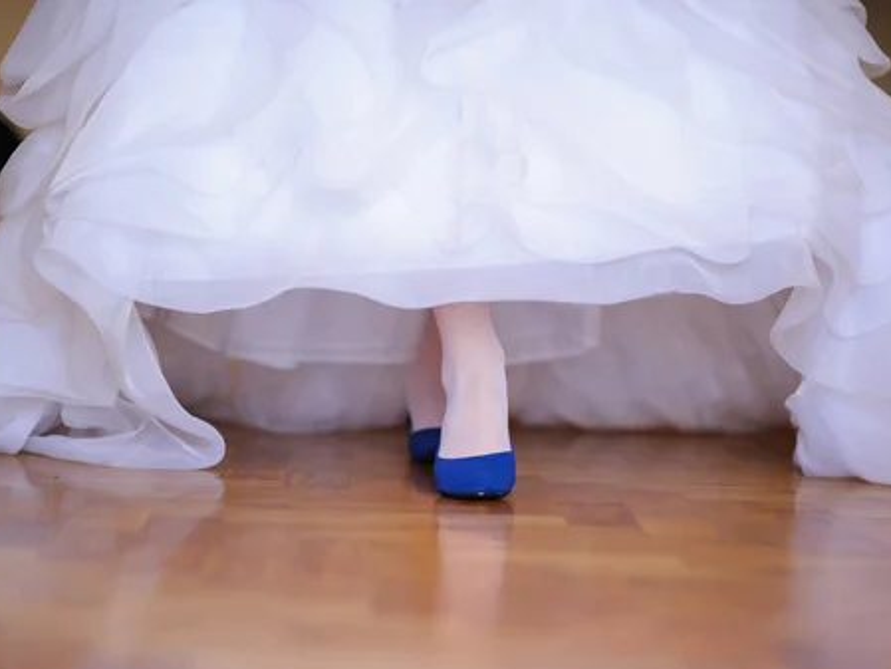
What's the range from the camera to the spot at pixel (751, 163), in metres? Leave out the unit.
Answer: 1.96
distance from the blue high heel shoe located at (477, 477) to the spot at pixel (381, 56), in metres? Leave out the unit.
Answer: 0.41
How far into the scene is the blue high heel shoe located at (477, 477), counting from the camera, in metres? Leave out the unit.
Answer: 1.92
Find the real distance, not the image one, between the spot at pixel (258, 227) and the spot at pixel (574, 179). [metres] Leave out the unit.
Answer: 0.30
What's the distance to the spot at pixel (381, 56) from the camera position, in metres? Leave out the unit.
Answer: 1.93
